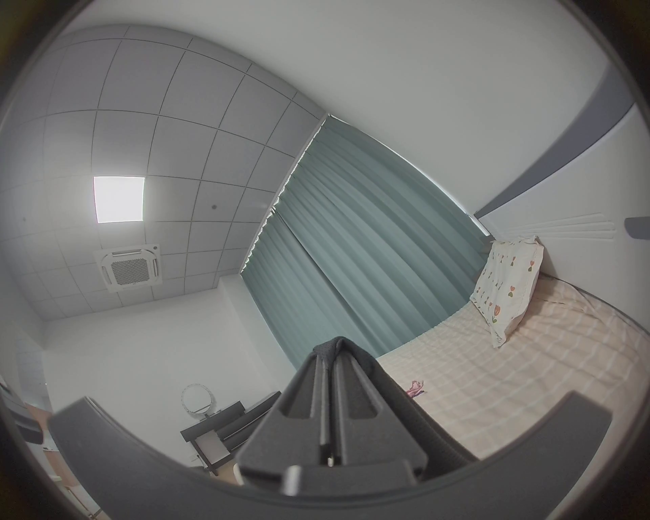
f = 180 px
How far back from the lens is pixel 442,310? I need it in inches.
Pixel 442,310 sits about 57 inches away.

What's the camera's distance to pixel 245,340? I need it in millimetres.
I'd estimate 2812 millimetres.

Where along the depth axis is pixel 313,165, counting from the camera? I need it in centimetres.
Looks like 214 centimetres.

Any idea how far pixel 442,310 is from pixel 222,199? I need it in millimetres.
Just about 2812 millimetres.

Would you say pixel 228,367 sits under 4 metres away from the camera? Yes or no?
yes

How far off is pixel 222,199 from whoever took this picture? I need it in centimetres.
Pixel 222,199 sits about 202 centimetres away.

